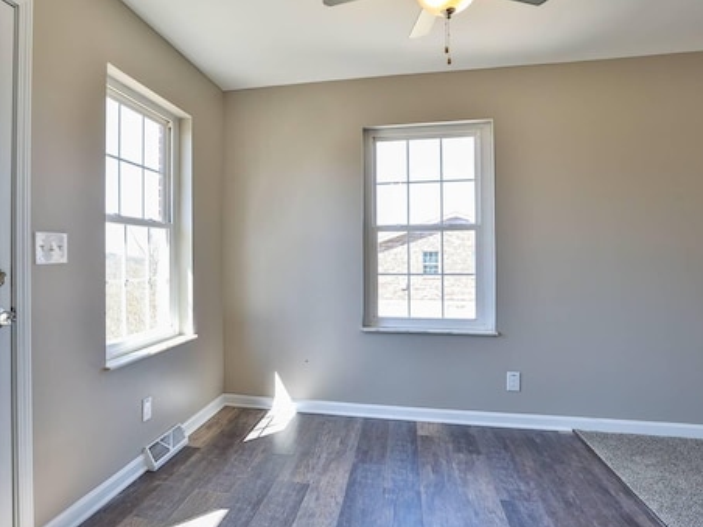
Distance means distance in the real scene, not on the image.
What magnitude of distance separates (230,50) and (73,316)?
1847 millimetres

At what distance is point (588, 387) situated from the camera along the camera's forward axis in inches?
125

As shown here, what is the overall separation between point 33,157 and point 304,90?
2113 mm

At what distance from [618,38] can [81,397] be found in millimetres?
3452

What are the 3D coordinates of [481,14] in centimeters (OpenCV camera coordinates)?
(67, -131, 245)

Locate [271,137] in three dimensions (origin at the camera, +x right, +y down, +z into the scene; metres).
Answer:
(-0.62, -0.95, 3.33)

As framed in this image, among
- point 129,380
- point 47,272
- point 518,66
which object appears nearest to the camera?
point 47,272

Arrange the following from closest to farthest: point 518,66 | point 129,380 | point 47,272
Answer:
point 47,272
point 129,380
point 518,66

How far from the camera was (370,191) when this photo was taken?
11.0 feet

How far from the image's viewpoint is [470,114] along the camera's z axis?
10.4 feet

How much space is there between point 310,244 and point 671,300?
92.2 inches

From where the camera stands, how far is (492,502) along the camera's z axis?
87.5 inches

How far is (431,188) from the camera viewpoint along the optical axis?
3307 millimetres

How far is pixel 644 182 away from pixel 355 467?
2523mm

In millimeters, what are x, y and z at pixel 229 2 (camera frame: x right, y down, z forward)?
(-618, -1313, 2176)

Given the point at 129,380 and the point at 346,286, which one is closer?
the point at 129,380

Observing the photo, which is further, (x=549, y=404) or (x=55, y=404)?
(x=549, y=404)

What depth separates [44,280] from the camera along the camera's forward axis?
165 centimetres

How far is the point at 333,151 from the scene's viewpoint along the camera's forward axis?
329cm

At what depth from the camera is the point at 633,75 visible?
10.2 ft

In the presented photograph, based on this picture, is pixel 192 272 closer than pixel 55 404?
No

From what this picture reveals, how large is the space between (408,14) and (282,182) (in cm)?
142

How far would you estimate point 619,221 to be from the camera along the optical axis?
3119mm
